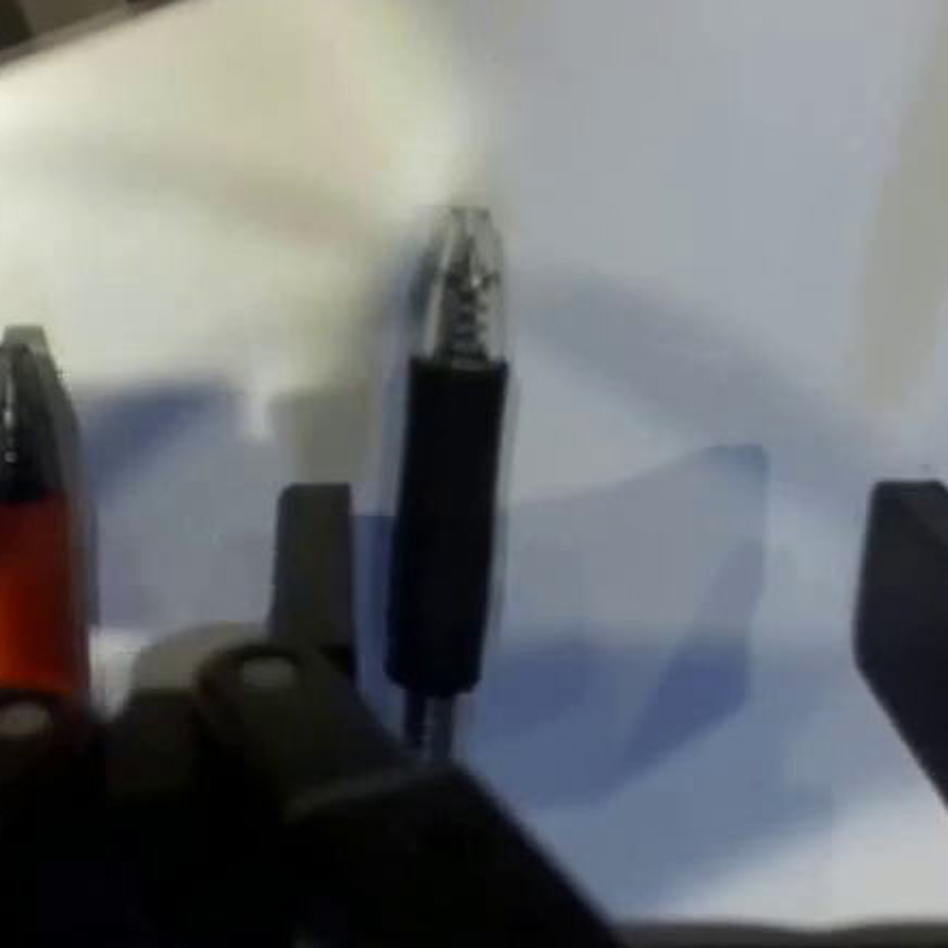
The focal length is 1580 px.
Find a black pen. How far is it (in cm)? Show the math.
Pixel: (450, 506)
Edge pixels: (398, 475), (501, 484)
Span in the image = √((501 − 398)² + (484 − 475)²) = 103 px
Actual span ≈ 1.1 cm
Depth = focal length × actual span ÷ span in the image = 1580 × 1.1 ÷ 103 = 16.9 cm
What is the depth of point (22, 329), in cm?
17.0
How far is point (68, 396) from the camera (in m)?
0.172
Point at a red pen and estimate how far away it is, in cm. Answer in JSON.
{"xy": [31, 592], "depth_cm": 16.5}
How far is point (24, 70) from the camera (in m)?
0.163
